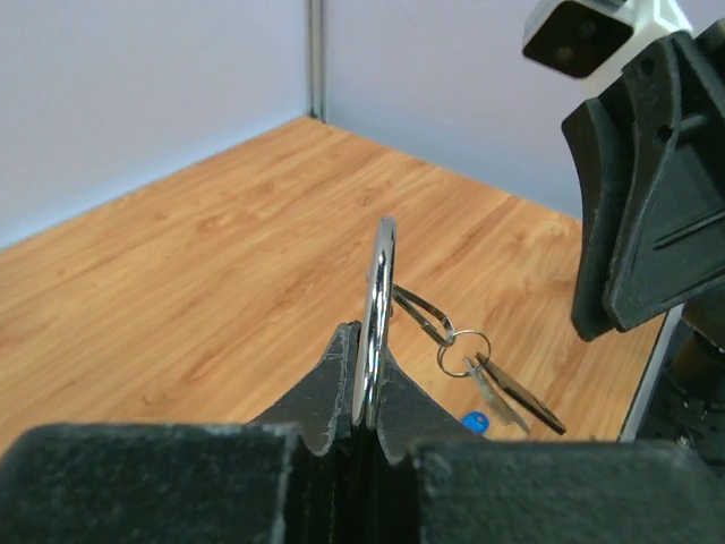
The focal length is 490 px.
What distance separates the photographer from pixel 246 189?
2.477 feet

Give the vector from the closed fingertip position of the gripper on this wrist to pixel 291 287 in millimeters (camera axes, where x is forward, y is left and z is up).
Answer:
(442, 84, 0)

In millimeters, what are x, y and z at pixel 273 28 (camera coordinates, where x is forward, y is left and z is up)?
(851, 155, 423)

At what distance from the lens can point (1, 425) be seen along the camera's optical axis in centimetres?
43.1

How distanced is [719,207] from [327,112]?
911 millimetres

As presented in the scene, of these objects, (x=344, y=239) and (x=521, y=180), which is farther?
(x=521, y=180)

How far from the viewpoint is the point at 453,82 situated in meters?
0.82

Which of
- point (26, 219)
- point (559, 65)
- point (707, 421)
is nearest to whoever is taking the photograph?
point (559, 65)

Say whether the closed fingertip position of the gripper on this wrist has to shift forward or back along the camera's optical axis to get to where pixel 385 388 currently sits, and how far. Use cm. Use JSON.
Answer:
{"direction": "back", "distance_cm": 5.4}

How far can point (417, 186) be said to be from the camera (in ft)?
2.59

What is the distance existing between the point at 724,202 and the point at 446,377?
339mm

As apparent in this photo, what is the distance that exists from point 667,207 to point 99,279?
1.932 feet

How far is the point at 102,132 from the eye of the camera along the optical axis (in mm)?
684

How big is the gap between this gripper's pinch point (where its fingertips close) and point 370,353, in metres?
0.04

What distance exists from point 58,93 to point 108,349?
1.151 ft

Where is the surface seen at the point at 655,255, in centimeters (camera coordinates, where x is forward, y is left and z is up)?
(18.2, -10.9, 0.6)

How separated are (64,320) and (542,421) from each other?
511 millimetres

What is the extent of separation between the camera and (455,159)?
89.0 cm

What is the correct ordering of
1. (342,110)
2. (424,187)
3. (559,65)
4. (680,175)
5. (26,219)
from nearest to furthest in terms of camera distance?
(680,175)
(559,65)
(26,219)
(424,187)
(342,110)

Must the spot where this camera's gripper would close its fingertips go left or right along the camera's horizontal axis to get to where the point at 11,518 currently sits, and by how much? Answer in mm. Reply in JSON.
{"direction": "left", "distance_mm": 20}

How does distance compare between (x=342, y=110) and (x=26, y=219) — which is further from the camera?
(x=342, y=110)

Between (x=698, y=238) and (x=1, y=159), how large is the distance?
717 millimetres

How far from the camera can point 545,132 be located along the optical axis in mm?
766

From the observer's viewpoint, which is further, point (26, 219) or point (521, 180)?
point (521, 180)

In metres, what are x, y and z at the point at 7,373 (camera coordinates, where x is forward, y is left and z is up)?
(0.474, 0.349, -0.100)

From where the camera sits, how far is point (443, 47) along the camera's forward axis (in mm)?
799

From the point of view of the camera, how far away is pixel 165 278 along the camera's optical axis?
0.59 m
